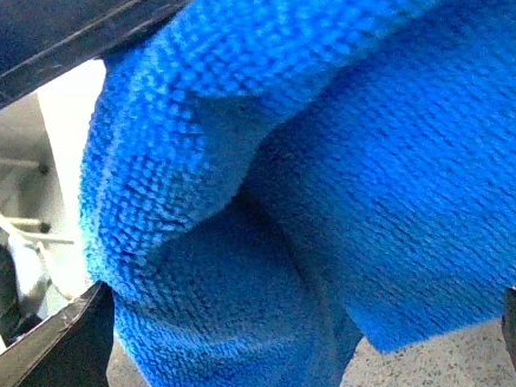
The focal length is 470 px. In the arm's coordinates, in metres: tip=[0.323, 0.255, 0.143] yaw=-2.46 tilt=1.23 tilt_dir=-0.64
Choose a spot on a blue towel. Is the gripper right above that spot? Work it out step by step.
Blue towel: at (380, 131)
Where the gripper would land: (298, 296)
Error right in the picture ≈ 0.027 m
Error up in the picture ≈ 0.025 m
Picture right, in the arm's axes = (cos(yaw), sin(yaw)) = (cos(-2.46), sin(-2.46)) = (-0.777, -0.630)
Picture up, in the arm's axes = (-sin(yaw), cos(yaw)) = (0.630, -0.777)
Move = error right · picture right + error up · picture up = 0.027 · (-0.777, -0.630) + 0.025 · (0.630, -0.777) = (-0.005, -0.036) m
New position = tip + move = (0.323, 0.255) + (-0.005, -0.036) = (0.318, 0.219) m
Distance to move = √((-0.005)² + (-0.036)²) = 0.036 m
Lined up (within 0.02 m)? 0.036 ≥ 0.02, so no
